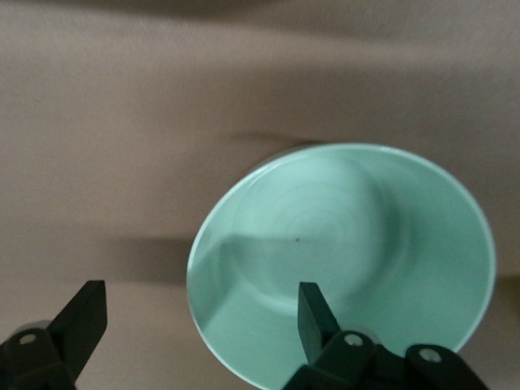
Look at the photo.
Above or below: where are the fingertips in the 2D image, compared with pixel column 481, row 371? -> above
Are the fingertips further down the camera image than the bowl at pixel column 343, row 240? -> yes
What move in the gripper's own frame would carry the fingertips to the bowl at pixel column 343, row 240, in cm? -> 7.1 cm to the right; 2.4 cm up; 2.1 cm forward
